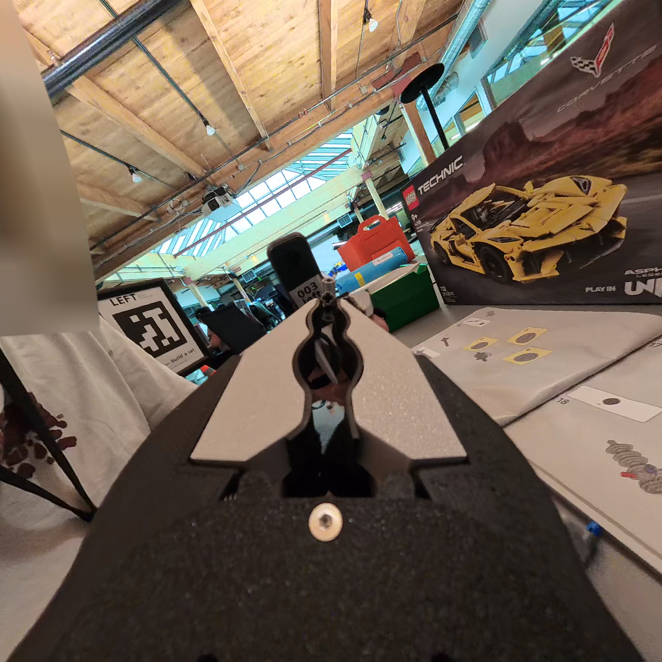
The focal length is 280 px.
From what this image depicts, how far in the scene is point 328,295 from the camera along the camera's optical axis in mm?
139

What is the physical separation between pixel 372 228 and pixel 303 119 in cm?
436.8

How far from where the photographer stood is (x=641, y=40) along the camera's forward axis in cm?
21.3

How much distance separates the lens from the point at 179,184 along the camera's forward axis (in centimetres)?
483.9

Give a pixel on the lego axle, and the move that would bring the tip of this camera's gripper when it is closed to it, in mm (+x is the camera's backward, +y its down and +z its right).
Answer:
[327,294], offset (14, -3, -1)

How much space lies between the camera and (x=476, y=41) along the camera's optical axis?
4224 mm

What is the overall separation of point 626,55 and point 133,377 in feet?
2.083

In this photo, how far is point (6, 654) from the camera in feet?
0.669

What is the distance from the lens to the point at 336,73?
4.215 meters

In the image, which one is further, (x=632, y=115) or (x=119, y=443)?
(x=119, y=443)

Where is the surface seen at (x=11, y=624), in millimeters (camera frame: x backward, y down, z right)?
(-213, 225, -245)

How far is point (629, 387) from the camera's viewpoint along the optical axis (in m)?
0.213

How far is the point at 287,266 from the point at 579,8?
600.3cm

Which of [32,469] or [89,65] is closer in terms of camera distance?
[32,469]

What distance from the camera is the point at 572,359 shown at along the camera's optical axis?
26.2cm

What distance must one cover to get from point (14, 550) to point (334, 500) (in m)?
0.361

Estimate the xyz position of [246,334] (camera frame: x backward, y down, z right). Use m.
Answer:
(-1.656, 0.024, -0.505)

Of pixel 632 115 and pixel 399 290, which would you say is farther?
pixel 399 290
